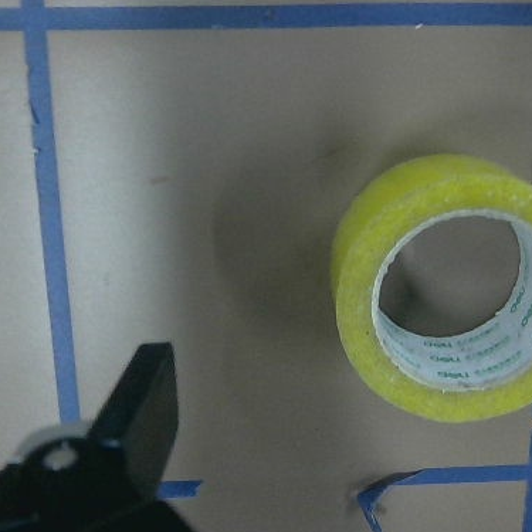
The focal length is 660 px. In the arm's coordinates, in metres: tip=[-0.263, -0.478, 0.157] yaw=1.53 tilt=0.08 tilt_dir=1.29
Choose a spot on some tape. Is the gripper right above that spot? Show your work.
Tape: pixel (491, 370)
Going straight down, the gripper lands at: (331, 206)
Error right in the image ≈ 0.071 m
Error up in the image ≈ -0.071 m
Image right, in the arm's axes = (cos(yaw), sin(yaw)) = (cos(1.53), sin(1.53)) = (0.041, 0.999)
Image up, in the arm's axes = (-sin(yaw), cos(yaw)) = (-0.999, 0.041)
Move = error right × image right + error up × image up = 0.071 × (0.041, 0.999) + (-0.071) × (-0.999, 0.041) = (0.074, 0.068) m
New position = tip + move = (-0.263, -0.478) + (0.074, 0.068) = (-0.189, -0.410) m
Length of the move = √(0.074² + 0.068²) = 0.100 m
Lined up (within 0.02 m)? 0.100 ≥ 0.02, so no
